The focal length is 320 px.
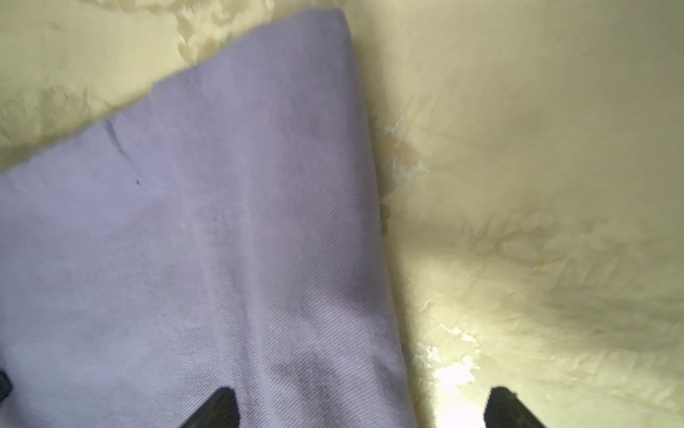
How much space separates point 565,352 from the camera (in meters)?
0.114

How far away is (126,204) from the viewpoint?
0.653 ft

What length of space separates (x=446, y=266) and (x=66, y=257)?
23.8 centimetres

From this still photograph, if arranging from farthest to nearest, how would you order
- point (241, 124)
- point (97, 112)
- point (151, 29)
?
point (97, 112), point (151, 29), point (241, 124)

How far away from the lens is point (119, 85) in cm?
22.2

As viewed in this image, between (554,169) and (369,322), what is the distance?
0.089m

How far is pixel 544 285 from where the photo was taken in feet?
0.383

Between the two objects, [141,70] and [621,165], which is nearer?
[621,165]

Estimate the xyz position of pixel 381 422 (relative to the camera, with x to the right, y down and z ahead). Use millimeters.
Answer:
(17, 79, 128)

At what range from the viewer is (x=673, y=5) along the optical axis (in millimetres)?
99

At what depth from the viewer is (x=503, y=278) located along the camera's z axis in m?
0.123

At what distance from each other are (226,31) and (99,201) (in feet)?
0.409

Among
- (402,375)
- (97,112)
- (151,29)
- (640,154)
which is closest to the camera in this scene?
(640,154)

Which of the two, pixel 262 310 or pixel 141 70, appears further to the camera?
pixel 141 70

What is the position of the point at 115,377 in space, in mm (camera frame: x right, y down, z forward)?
(-124, 85, 184)

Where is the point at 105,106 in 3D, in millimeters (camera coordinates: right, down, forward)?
(-156, -67, 229)

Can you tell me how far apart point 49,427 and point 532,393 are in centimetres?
27.1

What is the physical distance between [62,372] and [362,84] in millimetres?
237

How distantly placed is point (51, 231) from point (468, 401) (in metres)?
0.275

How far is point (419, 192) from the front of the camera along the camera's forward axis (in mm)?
137

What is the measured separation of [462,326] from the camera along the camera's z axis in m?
0.130

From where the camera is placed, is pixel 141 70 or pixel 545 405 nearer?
pixel 545 405

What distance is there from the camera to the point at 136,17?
0.214 metres
